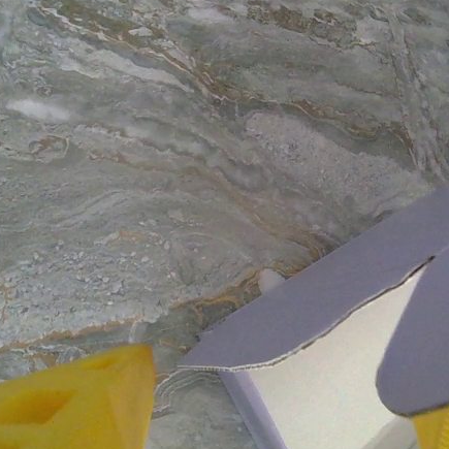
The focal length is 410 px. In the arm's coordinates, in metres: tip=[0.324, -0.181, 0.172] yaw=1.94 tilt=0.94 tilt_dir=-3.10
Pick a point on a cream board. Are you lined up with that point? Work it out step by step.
Cream board: at (331, 418)
Going straight down, the gripper lands at: (165, 385)
Error right in the picture ≈ 0.107 m
Error up in the picture ≈ -0.018 m
Picture right, in the arm's axes = (cos(yaw), sin(yaw)) = (cos(1.94), sin(1.94)) = (-0.361, 0.933)
Picture up, in the arm's axes = (-sin(yaw), cos(yaw)) = (-0.933, -0.361)
Move = error right · picture right + error up · picture up = 0.107 · (-0.361, 0.933) + (-0.018) · (-0.933, -0.361) = (-0.022, 0.106) m
Goal = tip + move = (0.324, -0.181) + (-0.022, 0.106) = (0.302, -0.075) m
Length of the move = √((-0.022)² + 0.106²) = 0.108 m
Lined up (within 0.02 m)? 0.108 ≥ 0.02, so no
